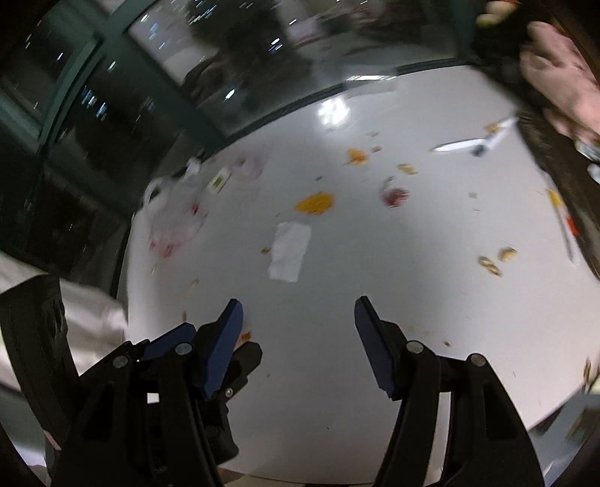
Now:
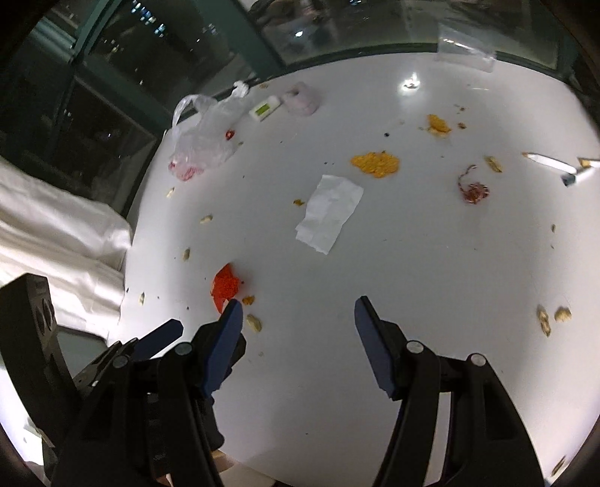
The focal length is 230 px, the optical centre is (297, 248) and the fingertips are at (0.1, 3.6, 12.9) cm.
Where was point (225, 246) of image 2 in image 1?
[215, 301]
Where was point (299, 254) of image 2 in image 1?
[275, 289]
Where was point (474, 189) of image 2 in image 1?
[396, 195]
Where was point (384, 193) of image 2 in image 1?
[328, 223]
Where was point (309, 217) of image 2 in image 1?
[276, 258]
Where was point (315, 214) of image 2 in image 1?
[279, 254]
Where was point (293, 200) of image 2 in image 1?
[260, 250]
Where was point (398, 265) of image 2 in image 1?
[353, 272]
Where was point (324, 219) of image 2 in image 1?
[287, 256]
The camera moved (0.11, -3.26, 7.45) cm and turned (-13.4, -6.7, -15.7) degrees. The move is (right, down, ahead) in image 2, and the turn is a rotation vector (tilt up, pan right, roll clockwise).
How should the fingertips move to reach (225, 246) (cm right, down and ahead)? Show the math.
Match in image 1: (215, 301)
Lens distortion: too large to triangulate
Estimated depth ≈ 34.8 cm
Right of the camera ≈ -11.3 cm
Down from the camera ≈ -0.2 cm
From the fingertips = (right, down, depth) - fingertips = (-11.3, -0.2, 34.8) - (0.1, 3.6, 12.9) = (-11.4, -3.8, 21.9) cm
Would the fingertips close on that exact spot? no
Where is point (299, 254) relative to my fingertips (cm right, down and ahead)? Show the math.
Match in image 1: (275, 289)
Lens distortion: small
Without the rotation = (275, 289) rotated by (13.4, 6.7, 15.7) degrees = (299, 232)
Shift in y = 232 - 254 = -22 px
Pixels from centre = 232 - 248 = -16 px
Depth = (focal length × move down - pixels from centre × move ahead) / shift = (230 × (-3.26) - (-16) × 7.45) / (-22) = (-749.8 - (-119.2)) / (-22) = -630.6 / (-22) = 28.7 cm
Right of the camera = (x - centre x) × depth / focal length = (299 - 297) × 28.7 / 230 = 0.2 cm
Down from the camera = (y - centre y) × depth / focal length = (254 - 248) × 28.7 / 230 = 0.7 cm
From the fingertips = (right, down, depth) - fingertips = (0.2, 0.7, 28.7) - (0.1, 3.6, 12.9) = (0.1, -2.9, 15.8) cm
Would the fingertips close on that exact spot? no
